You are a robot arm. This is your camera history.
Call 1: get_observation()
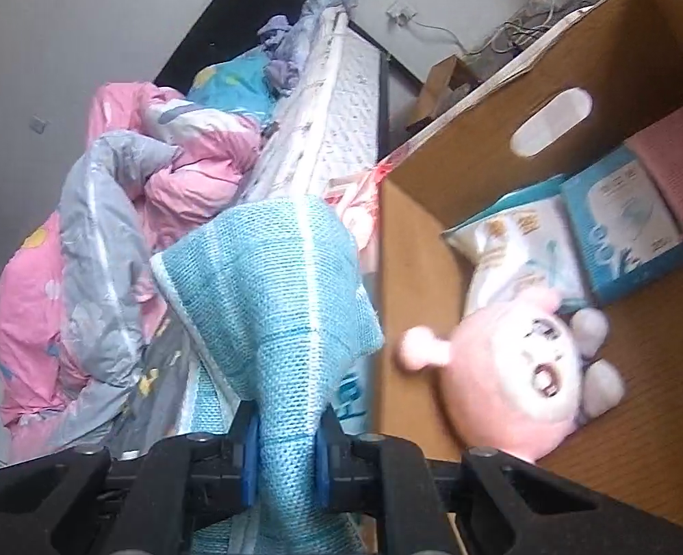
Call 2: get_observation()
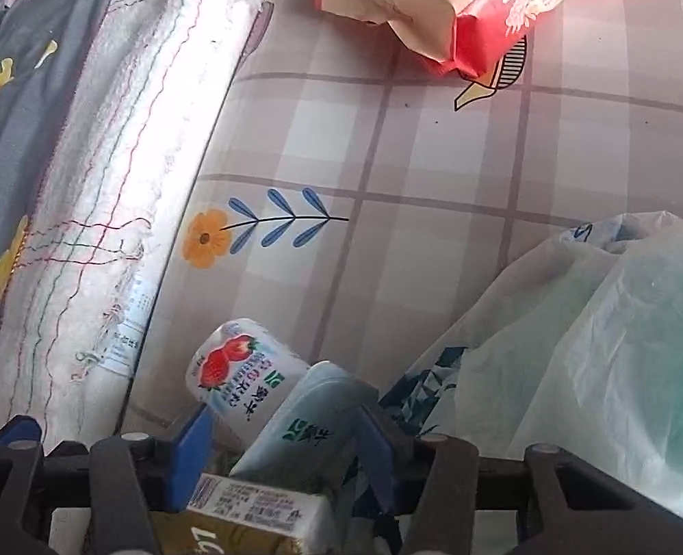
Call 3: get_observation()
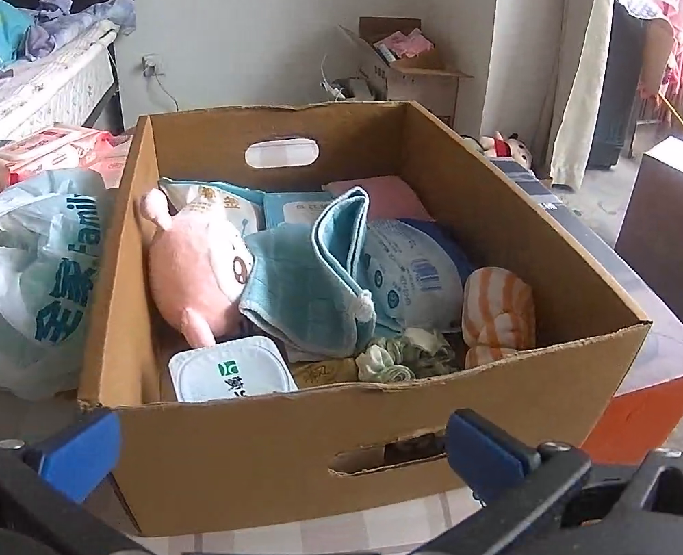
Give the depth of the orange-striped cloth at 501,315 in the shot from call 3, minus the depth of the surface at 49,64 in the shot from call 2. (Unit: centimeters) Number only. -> -6.5
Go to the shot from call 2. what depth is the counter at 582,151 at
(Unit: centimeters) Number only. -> 22.6
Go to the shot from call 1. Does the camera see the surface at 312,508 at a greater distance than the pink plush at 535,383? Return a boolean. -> false
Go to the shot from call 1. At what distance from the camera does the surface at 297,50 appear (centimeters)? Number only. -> 142.4
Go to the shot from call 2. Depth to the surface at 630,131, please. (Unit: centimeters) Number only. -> 21.8
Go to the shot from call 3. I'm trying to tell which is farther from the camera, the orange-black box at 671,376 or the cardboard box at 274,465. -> orange-black box
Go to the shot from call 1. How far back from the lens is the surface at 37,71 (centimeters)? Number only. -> 200.4
